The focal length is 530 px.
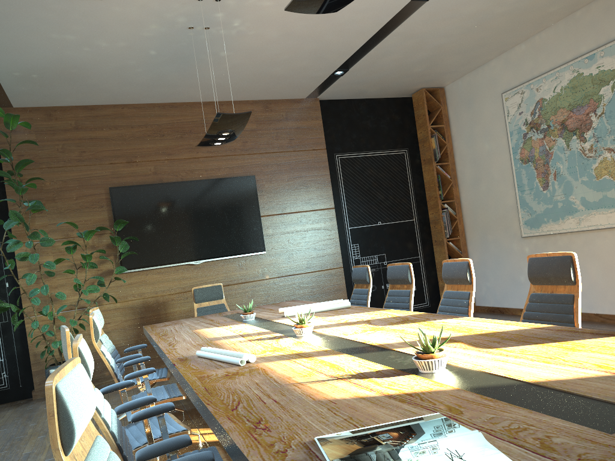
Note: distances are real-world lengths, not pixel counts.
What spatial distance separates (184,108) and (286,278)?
286 cm

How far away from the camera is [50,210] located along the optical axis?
690 cm

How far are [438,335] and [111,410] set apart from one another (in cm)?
170

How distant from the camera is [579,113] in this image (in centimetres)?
638

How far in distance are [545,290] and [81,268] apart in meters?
5.74

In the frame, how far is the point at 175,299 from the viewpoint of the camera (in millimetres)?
7399

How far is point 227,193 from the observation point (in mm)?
7656

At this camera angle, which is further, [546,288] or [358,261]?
[358,261]

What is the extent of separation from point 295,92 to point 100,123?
277 centimetres

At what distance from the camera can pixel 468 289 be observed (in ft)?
13.7

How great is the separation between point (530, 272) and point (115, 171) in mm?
5618

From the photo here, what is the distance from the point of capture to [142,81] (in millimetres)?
6549

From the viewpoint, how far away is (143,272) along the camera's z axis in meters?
7.26

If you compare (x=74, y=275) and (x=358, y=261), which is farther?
(x=358, y=261)

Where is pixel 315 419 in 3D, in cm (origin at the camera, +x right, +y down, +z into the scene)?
(2, 54, 174)

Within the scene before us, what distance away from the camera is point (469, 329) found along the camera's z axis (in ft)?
9.64

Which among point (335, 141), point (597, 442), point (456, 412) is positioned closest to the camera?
point (597, 442)

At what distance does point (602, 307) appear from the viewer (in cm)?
647

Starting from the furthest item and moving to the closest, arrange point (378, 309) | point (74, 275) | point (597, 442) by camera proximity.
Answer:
point (74, 275) → point (378, 309) → point (597, 442)

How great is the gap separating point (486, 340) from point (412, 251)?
637 centimetres

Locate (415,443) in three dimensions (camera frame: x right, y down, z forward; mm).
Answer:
(270, 469, 1324)

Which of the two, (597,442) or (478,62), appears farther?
(478,62)

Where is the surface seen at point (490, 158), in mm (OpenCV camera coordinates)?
(2734, -1436, 7928)
